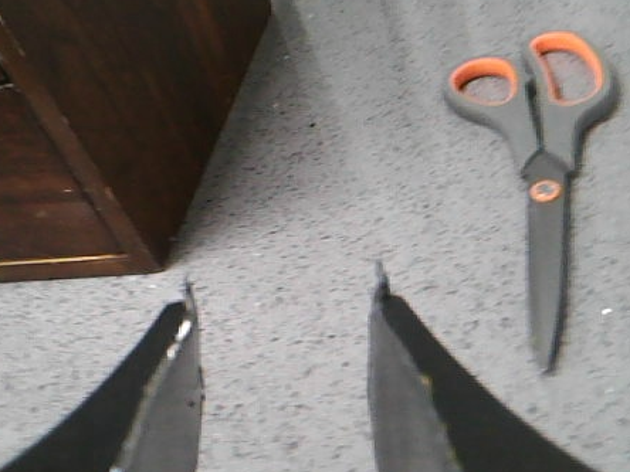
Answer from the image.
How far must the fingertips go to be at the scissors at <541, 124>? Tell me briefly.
24.3 cm in a straight line.
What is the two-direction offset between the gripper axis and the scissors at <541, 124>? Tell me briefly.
Go 12.3 cm right and 2.7 cm down.
